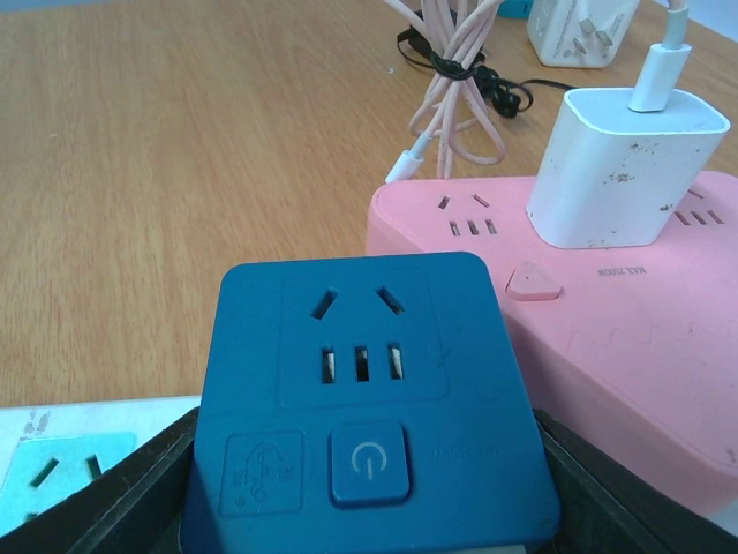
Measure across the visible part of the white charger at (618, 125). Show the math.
Physical size ≈ 4.3 cm
Edge pixels: (568, 91), (695, 177)
Size in pixels = √((695 − 568)² + (177 − 91)²) = 153 px
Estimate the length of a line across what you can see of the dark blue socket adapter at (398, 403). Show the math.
Physical size ≈ 5.8 cm
Edge pixels: (201, 403), (529, 403)
Size in pixels = 529 − 201 = 328 px
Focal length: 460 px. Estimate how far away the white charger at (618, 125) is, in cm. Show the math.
Depth = focal length × physical size / size in pixels = 460 × 4.3 / 153 = 12.9 cm
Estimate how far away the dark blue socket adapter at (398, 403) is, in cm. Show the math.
Depth = focal length × physical size / size in pixels = 460 × 5.8 / 328 = 8.1 cm
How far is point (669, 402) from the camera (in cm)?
11.0
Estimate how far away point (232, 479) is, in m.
0.071
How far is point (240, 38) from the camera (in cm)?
36.6
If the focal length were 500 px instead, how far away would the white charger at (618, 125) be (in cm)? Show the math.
Depth = focal length × physical size / size in pixels = 500 × 4.3 / 153 = 14.1 cm
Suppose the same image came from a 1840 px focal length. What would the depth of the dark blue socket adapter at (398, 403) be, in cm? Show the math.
Depth = focal length × physical size / size in pixels = 1840 × 5.8 / 328 = 32.5 cm
